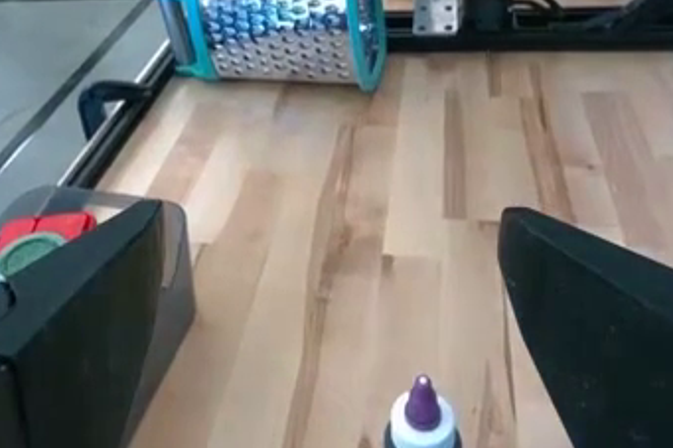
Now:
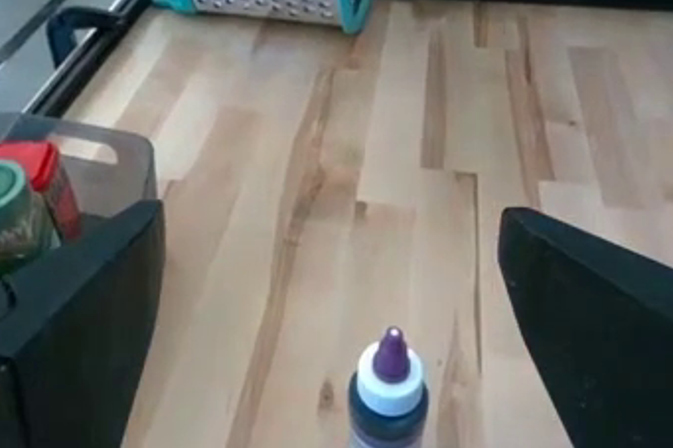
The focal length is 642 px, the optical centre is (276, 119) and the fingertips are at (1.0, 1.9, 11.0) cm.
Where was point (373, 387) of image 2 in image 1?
[407, 436]
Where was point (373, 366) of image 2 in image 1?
[405, 414]
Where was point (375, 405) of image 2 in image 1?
out of view
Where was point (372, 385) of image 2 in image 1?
[405, 434]
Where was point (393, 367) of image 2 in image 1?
[424, 415]
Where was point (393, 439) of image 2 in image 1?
out of view
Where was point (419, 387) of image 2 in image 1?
[451, 434]
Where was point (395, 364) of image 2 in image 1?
[426, 411]
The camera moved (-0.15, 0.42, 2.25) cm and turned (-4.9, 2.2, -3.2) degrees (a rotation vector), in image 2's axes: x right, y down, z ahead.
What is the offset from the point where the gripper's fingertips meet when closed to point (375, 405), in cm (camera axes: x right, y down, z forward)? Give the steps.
Same point in image 1: out of view, so can't triangulate
Depth by eye: about 26.1 cm
Right of the camera = (x - centre x) * depth / focal length = (375 - 276) * 26.1 / 642 = 4.0 cm
Down from the camera = (y - centre y) * depth / focal length = (405 - 119) * 26.1 / 642 = 11.6 cm
Offset = (right, down, depth) - fingertips = (4.0, 11.6, 26.1) - (1.0, 1.9, 11.0) = (3.0, 9.7, 15.1) cm
If I closed now, would that point be between the fingertips? no
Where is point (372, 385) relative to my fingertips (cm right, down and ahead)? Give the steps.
Same point in image 1: (405, 434)
Lens distortion: small, but the parallax is too slight for a reliable depth
Depth by eye: about 26.0 cm
Right of the camera = (x - centre x) * depth / focal length = (372 - 276) * 26.0 / 642 = 3.9 cm
Down from the camera = (y - centre y) * depth / focal length = (385 - 119) * 26.0 / 642 = 10.8 cm
Offset = (right, down, depth) - fingertips = (3.9, 10.8, 26.0) - (1.0, 1.9, 11.0) = (2.9, 8.9, 15.0) cm
If I closed now, would that point be between the fingertips? no
